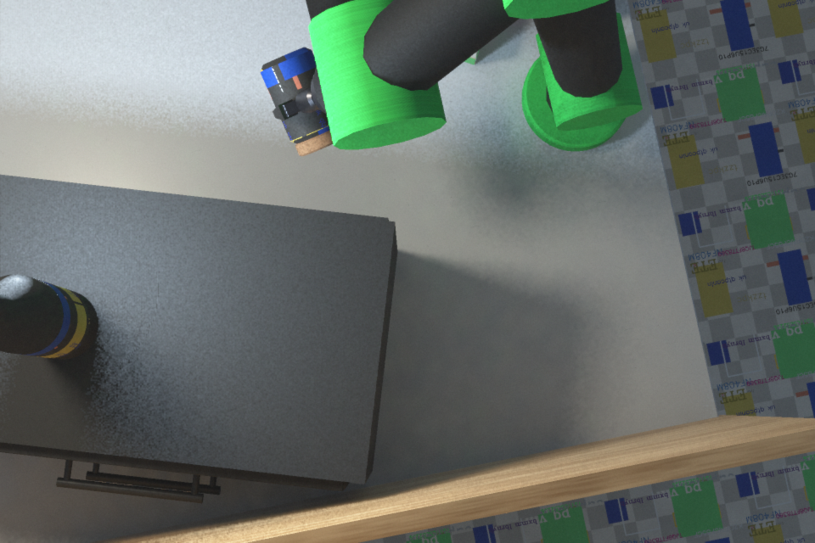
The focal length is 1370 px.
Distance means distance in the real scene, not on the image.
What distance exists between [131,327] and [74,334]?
0.101 m

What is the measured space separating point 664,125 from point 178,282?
53.05 inches

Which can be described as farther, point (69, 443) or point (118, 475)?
point (118, 475)

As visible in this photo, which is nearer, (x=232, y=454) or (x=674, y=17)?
(x=232, y=454)

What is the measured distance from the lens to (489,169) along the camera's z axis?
1812 mm

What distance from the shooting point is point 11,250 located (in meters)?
1.503

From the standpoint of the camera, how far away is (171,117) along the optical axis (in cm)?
182.0

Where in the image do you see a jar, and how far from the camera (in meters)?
[286,88], 1.473 meters

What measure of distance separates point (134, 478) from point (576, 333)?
0.594m

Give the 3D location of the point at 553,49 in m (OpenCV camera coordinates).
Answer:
(0.148, -0.226, 1.393)

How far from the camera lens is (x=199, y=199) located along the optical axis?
1.507 metres

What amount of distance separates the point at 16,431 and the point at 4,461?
12.54 inches

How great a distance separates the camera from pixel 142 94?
1.823 metres

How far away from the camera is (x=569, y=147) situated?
5.854 ft

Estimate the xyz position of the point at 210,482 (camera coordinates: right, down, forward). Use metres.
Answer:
(-0.245, 0.262, 1.694)

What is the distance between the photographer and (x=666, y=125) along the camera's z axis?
258.8cm

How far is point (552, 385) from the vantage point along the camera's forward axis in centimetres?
178.5

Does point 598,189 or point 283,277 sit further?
point 598,189
